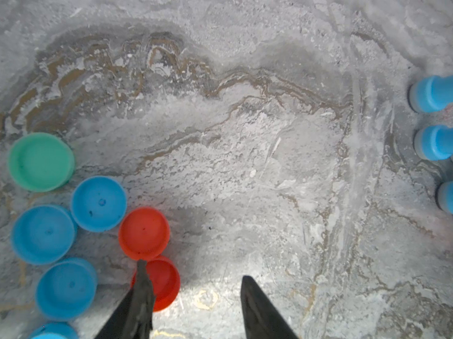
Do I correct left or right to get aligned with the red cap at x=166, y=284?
left
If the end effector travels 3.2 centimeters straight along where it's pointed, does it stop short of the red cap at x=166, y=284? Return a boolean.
false
